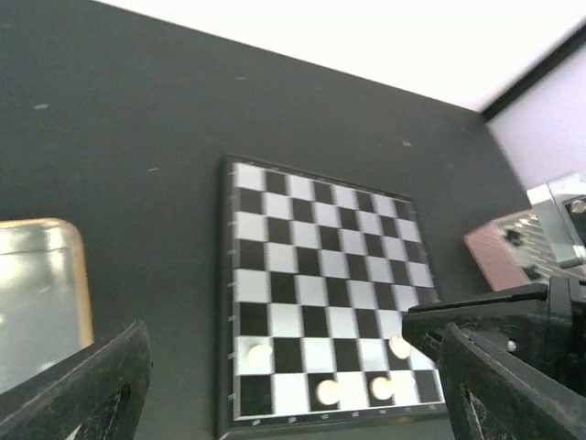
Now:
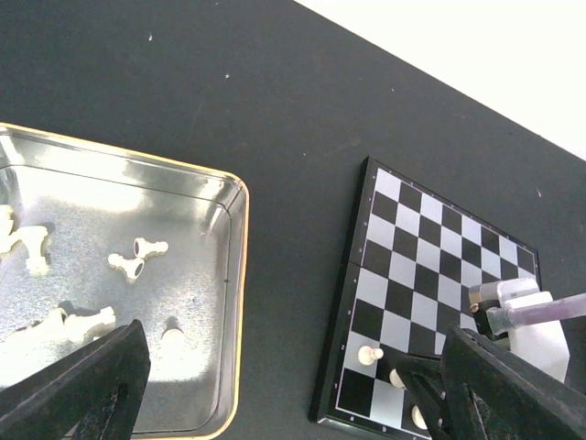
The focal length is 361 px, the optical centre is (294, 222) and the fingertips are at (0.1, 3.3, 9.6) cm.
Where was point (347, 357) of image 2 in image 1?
[239, 364]
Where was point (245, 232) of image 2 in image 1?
[82, 274]
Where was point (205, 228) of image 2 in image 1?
[48, 281]
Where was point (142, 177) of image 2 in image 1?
out of view
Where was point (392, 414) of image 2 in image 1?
[297, 402]
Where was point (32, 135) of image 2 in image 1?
out of view
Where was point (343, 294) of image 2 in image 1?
[222, 302]
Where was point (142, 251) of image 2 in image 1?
out of view
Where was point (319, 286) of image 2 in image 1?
[196, 301]
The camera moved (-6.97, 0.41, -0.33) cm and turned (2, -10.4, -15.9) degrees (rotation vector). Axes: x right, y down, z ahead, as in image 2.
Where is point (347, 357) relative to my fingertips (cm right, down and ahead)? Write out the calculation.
Same point in image 1: (239, 364)
Lens distortion: small
With the camera's turn undone = (239, 364) rotated by (-2, 10.4, 15.9) degrees = (266, 364)
Parallax in x = 266 − 347 = -81 px
Pixels from centre = 266 − 294 = -28 px
Depth = (focal length × move right − pixels from centre × move ahead) ÷ parallax = (361 × (-6.97) − (-28) × (-0.33)) ÷ (-81) = (-2516.17 − 9.24) ÷ (-81) = -2525.41 ÷ (-81) = 31.2 cm
Right of the camera = (x − centre x) × depth ÷ focal length = (347 − 294) × 31.2 ÷ 361 = 4.6 cm
Down from the camera = (y − centre y) × depth ÷ focal length = (357 − 222) × 31.2 ÷ 361 = 11.7 cm
Offset = (right, down, depth) − fingertips = (4.6, 11.7, 31.2) − (0.1, 3.3, 9.6) = (4.5, 8.4, 21.6) cm
If I closed now, would that point be between the fingertips? no
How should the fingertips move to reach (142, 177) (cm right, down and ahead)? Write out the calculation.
Same point in image 1: out of view, so can't triangulate
Depth ≈ 28.6 cm
Right of the camera ≈ -12.2 cm
Down from the camera ≈ -3.6 cm
Offset = (right, down, depth) − fingertips = (-12.2, -3.6, 28.6) − (0.1, 3.3, 9.6) = (-12.3, -6.9, 19.0) cm
If I closed now, would that point be between the fingertips? no
